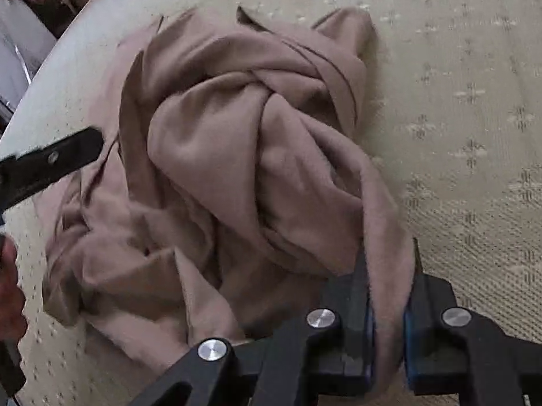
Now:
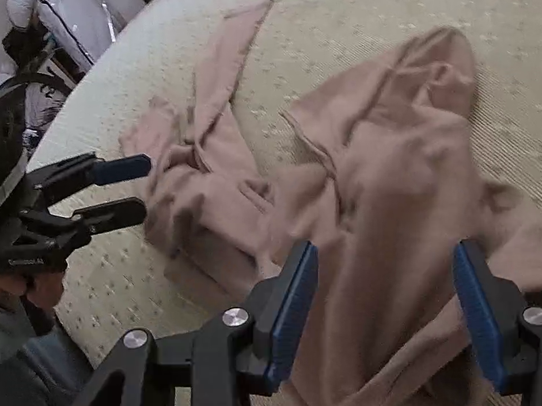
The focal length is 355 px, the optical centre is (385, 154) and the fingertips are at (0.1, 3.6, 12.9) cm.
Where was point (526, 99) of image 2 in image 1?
[442, 86]
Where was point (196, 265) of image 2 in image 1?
[107, 339]
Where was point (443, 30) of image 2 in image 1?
[334, 13]
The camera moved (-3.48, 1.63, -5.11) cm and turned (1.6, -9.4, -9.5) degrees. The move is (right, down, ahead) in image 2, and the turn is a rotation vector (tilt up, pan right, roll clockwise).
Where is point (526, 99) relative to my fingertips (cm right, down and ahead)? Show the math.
Match in image 1: (442, 86)
Lens distortion: too large to triangulate
Depth: about 27.4 cm
Right of the camera: about 11.6 cm
Down from the camera: about -4.6 cm
From the fingertips = (right, down, depth) - fingertips = (11.6, -4.6, 27.4) - (0.1, 3.6, 12.9) = (11.5, -8.2, 14.5) cm
Between the fingers? no
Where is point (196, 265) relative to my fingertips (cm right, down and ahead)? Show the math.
Match in image 1: (107, 339)
Lens distortion: too large to triangulate
Depth: about 26.5 cm
Right of the camera: about -16.4 cm
Down from the camera: about 9.6 cm
From the fingertips = (right, down, depth) - fingertips = (-16.4, 9.6, 26.5) - (0.1, 3.6, 12.9) = (-16.5, 6.0, 13.6) cm
Between the fingers? no
